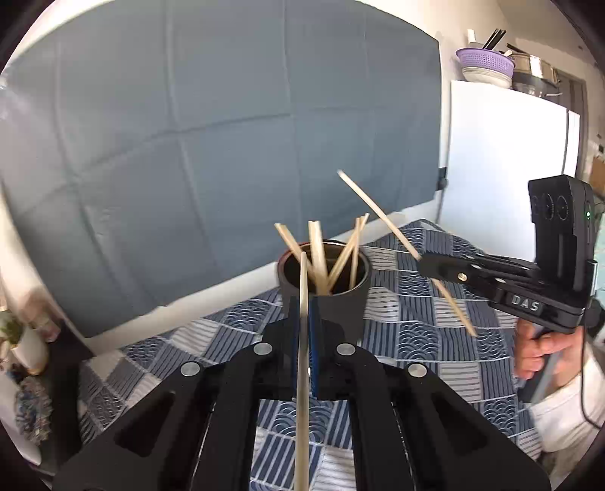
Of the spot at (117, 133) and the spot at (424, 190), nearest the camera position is the spot at (117, 133).
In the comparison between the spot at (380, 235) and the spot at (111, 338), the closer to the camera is the spot at (111, 338).
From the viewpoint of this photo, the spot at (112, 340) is 0.336 metres away.
